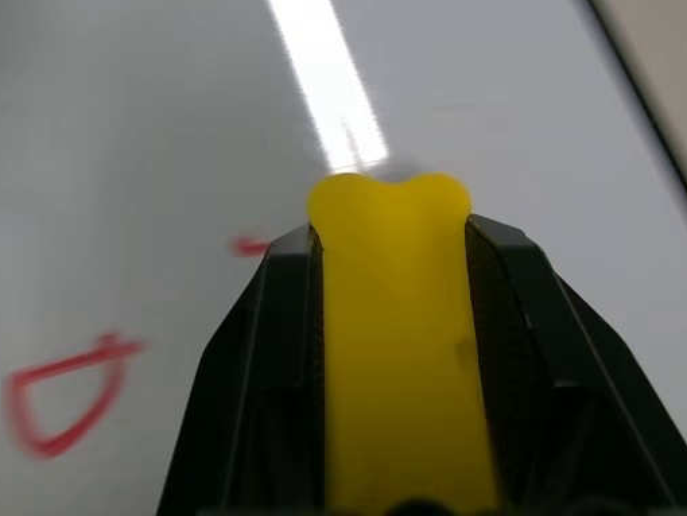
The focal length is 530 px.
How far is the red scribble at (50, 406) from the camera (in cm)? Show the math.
Physical size ≈ 2.2 cm
Edge pixels: (10, 424), (124, 376)
Size in pixels = √((124 - 10)² + (424 - 376)²) = 124 px
Depth = focal length · physical size / size in pixels = 530 · 2.2 / 124 = 9.4 cm
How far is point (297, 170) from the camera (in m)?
0.116
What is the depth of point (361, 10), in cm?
12.4
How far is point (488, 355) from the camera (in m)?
0.079
